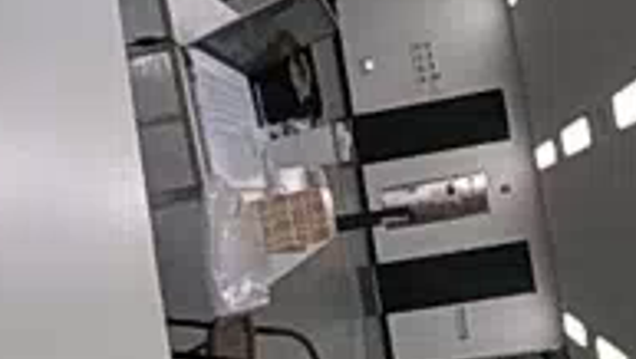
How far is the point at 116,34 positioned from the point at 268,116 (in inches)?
41.89

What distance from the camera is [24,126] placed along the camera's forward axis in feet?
1.567

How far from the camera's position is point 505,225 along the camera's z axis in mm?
9463

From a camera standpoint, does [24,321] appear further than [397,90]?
No

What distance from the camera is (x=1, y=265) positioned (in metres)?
0.416

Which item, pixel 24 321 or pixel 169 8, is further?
pixel 169 8

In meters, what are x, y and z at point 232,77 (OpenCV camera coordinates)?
(-0.168, -0.201, 1.440)

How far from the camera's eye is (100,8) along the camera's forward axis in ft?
2.076

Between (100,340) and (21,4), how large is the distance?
242 mm

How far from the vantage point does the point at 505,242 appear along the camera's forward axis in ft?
31.129

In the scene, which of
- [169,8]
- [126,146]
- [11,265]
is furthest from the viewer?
[169,8]

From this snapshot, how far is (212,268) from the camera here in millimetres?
1108

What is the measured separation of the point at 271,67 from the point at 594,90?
17.690ft

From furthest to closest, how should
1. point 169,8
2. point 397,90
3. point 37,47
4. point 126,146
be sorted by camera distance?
point 397,90, point 169,8, point 126,146, point 37,47

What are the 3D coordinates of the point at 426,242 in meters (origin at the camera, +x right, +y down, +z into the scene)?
(1.478, 0.856, 9.640)

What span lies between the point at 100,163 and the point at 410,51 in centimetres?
911.6

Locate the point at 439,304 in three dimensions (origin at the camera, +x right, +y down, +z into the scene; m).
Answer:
(1.673, 1.721, 9.679)

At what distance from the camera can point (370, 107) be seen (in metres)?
9.575

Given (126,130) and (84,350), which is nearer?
(84,350)

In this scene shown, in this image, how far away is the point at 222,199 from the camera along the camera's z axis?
3.868ft

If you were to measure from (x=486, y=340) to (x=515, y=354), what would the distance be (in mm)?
439

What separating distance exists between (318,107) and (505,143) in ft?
26.365

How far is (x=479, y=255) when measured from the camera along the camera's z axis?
9553 millimetres
